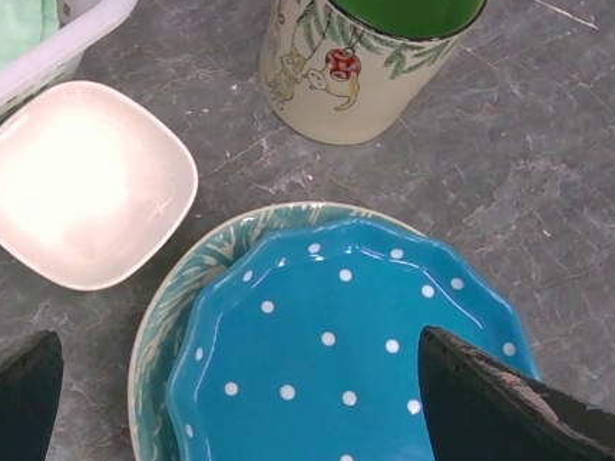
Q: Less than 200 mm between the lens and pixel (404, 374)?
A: No
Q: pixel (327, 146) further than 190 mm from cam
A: Yes
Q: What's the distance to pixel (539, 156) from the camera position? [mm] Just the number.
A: 451
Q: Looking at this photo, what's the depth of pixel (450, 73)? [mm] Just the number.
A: 455
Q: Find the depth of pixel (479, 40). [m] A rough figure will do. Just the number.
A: 0.47
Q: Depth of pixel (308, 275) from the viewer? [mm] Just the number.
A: 344
